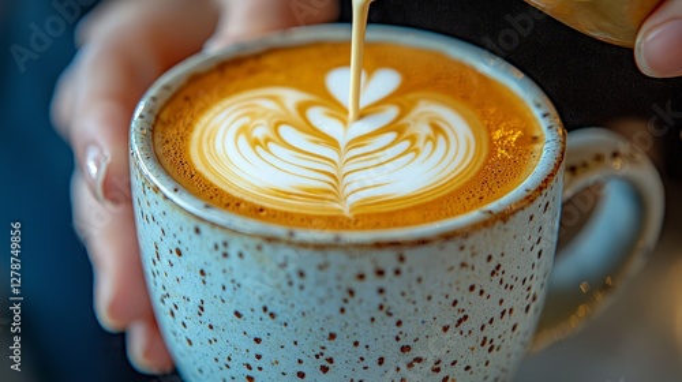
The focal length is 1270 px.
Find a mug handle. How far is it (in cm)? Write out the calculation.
Pixel: (599, 229)
Edge pixels: (566, 336), (624, 139)
Span in the image = √((624 − 566)² + (336 − 139)²) = 205 px
Physical span ≈ 4.9 cm
Distance = focal length × physical span ÷ span in the image = 1270 × 4.9 ÷ 205 = 30.4 cm
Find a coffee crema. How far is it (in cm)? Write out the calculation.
Pixel: (337, 160)
Edge pixels: (154, 135), (542, 141)
Span in the image = √((542 − 154)² + (141 − 135)²) = 388 px
Physical span ≈ 8.6 cm
Distance = focal length × physical span ÷ span in the image = 1270 × 8.6 ÷ 388 = 28.1 cm
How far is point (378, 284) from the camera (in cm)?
24.1
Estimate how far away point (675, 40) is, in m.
0.266
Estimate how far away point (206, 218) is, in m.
0.244
